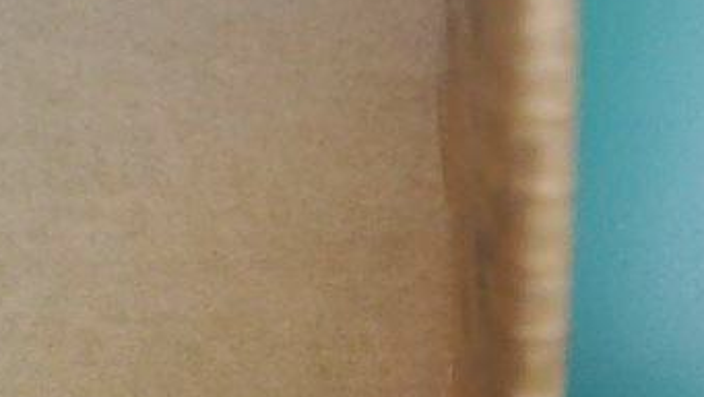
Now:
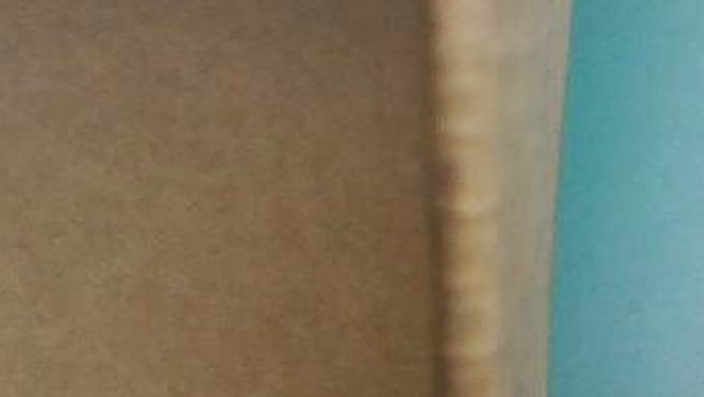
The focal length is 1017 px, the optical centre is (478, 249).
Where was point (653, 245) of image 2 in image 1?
[652, 144]
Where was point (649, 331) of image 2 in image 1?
[647, 240]
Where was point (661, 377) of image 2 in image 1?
[660, 288]
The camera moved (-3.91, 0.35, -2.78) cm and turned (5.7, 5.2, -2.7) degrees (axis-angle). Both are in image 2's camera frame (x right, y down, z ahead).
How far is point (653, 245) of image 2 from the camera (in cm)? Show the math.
Same point in image 1: (652, 144)
Lens distortion: small
Without the rotation = (652, 144) rotated by (-5.7, -5.2, 2.7) degrees = (560, 252)
Disparity in x = 560 − 653 = -93 px
Pixels from centre = 560 − 478 = 82 px
Depth = (focal length × move right − pixels from centre × move ahead) / disparity = (1017 × (-3.91) − 82 × (-2.78)) / (-93) = (-3976.47 − (-227.96)) / (-93) = -3748.51 / (-93) = 40.3 cm
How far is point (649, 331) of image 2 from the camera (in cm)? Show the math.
Same point in image 1: (647, 240)
Lens distortion: small
Without the rotation = (647, 240) rotated by (-5.7, -5.2, 2.7) degrees = (552, 347)
Disparity in x = 552 − 649 = -97 px
Pixels from centre = 552 − 478 = 74 px
Depth = (focal length × move right − pixels from centre × move ahead) / disparity = (1017 × (-3.91) − 74 × (-2.78)) / (-97) = (-3976.47 − (-205.72)) / (-97) = -3770.75 / (-97) = 38.9 cm
